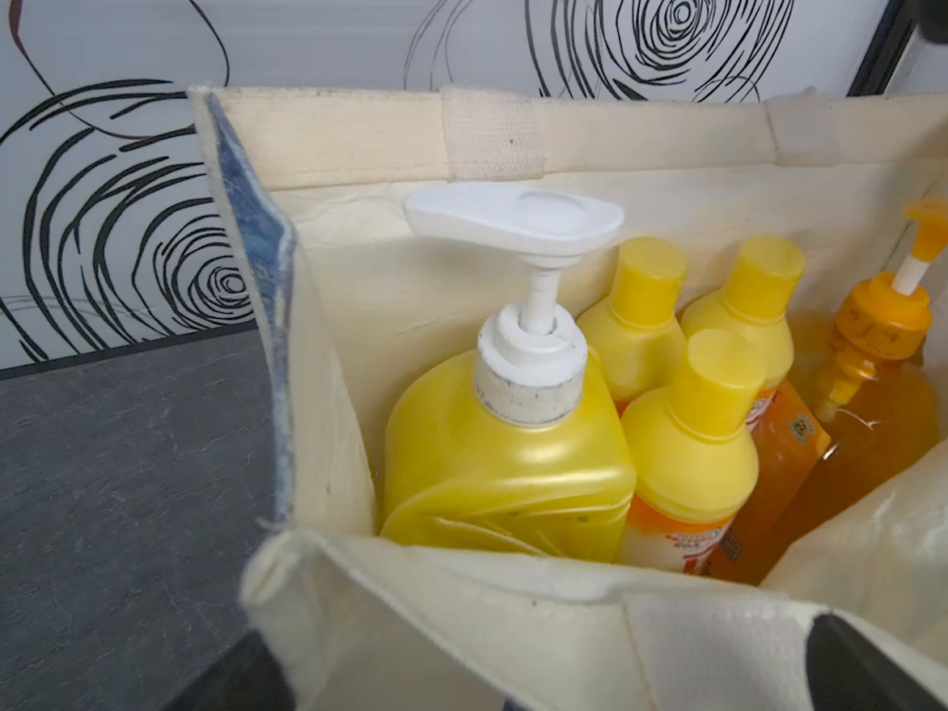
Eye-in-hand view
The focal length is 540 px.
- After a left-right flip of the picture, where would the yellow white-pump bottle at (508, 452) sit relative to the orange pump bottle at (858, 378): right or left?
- Right.
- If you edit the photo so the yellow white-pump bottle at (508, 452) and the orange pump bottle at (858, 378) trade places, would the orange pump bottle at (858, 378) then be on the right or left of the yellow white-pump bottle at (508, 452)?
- Left.
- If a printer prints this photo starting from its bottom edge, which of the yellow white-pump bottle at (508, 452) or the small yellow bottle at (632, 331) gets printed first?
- The yellow white-pump bottle.
